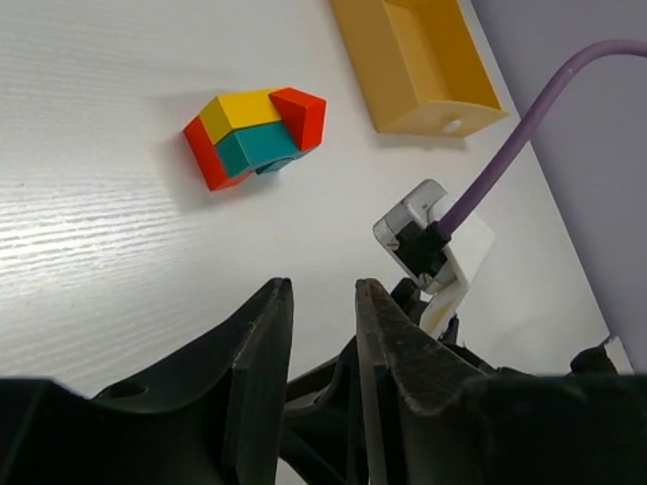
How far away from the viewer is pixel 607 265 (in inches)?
31.81

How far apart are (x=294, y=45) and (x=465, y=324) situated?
322 mm

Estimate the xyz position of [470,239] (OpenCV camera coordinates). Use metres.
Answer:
(0.063, -0.002, 0.227)

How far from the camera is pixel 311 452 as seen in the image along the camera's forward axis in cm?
28.4

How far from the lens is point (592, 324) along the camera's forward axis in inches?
30.08

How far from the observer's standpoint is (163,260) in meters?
0.33

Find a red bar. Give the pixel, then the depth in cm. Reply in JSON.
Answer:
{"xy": [204, 156], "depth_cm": 36.7}

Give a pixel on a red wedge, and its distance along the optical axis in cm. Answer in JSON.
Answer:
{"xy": [300, 118], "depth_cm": 38.1}

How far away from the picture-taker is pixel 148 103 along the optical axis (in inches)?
14.15

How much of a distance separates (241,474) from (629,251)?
84.6cm

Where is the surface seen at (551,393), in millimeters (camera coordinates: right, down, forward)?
(14, 9, 33)

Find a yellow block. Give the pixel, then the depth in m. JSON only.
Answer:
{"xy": [244, 113], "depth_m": 0.359}

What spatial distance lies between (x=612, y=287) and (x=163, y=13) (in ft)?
2.42

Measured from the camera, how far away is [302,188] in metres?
0.44

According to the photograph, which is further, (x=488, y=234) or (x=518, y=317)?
(x=518, y=317)

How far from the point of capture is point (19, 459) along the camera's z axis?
34mm

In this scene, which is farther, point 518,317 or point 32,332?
point 518,317

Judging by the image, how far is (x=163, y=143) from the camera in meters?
0.36

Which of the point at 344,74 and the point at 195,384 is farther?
the point at 344,74

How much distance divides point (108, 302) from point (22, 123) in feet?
0.36
